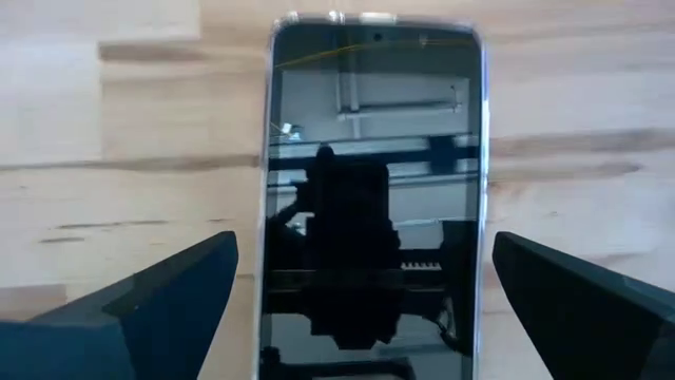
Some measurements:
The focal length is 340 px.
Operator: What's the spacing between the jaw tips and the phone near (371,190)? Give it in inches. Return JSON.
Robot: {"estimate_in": 0.9}
